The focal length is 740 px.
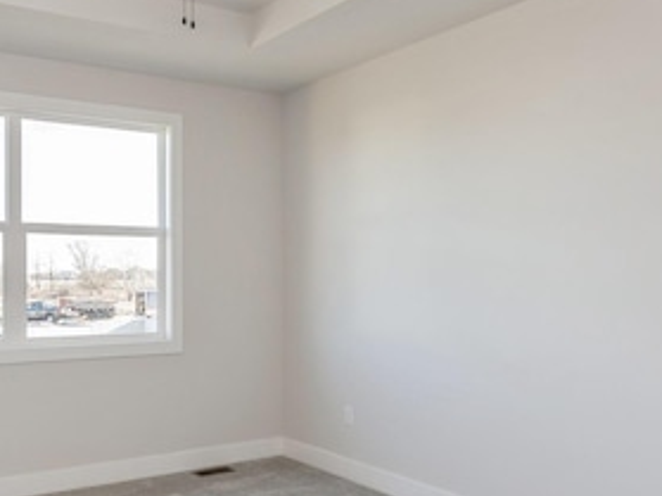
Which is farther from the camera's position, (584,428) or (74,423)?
(74,423)

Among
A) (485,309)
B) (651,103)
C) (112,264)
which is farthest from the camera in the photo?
(112,264)

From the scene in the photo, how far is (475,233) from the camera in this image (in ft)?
13.4

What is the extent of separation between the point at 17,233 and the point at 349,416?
240cm

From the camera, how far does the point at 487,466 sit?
3.97 metres

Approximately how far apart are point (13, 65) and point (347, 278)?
2.47m

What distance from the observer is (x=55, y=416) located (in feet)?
14.2

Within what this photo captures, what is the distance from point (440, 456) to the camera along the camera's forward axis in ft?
13.8

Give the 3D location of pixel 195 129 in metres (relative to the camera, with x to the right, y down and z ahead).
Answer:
(-0.94, -0.81, 5.01)

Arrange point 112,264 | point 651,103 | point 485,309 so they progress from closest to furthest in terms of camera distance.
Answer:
1. point 651,103
2. point 485,309
3. point 112,264

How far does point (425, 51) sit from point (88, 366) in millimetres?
2771

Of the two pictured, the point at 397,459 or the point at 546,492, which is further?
the point at 397,459

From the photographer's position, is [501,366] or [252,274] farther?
[252,274]

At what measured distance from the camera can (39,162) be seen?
14.5ft

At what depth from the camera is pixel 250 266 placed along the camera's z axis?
208 inches

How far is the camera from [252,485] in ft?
15.0

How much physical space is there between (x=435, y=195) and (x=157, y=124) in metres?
1.89

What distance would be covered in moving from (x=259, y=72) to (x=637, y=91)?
2.31 m

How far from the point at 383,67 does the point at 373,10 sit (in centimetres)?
81

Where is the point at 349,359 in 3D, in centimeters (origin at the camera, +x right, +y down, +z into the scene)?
(10, 73, 485)

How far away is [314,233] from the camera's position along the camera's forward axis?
5.17 m

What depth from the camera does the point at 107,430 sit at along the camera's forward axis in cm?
453

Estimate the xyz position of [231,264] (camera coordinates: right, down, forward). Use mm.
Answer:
(-720, 119, 5173)
